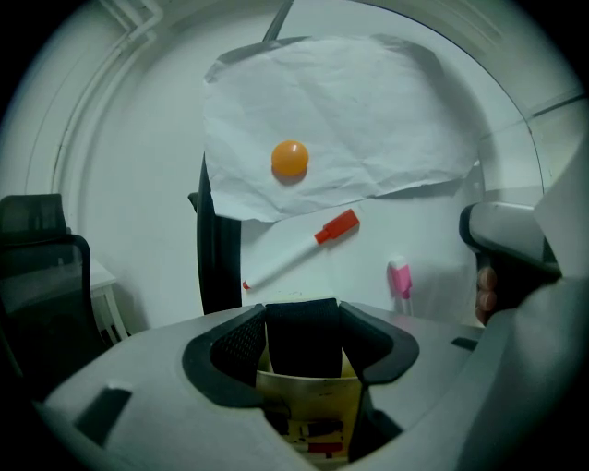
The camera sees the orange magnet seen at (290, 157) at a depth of 10 centimetres.
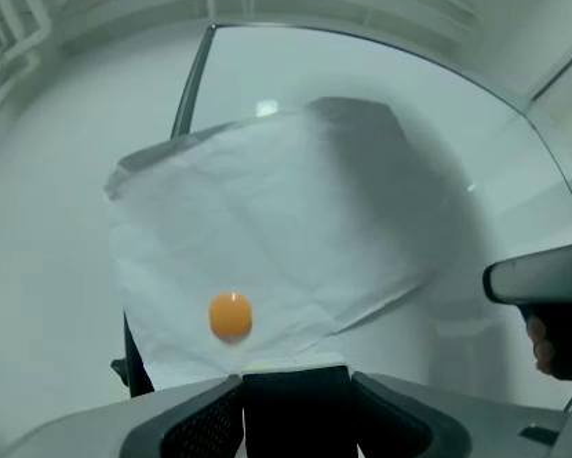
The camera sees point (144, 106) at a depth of 23 centimetres.
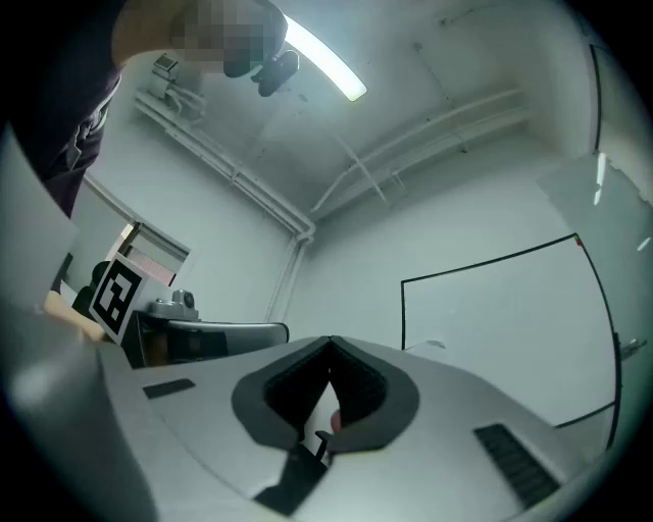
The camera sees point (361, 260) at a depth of 188 centimetres.
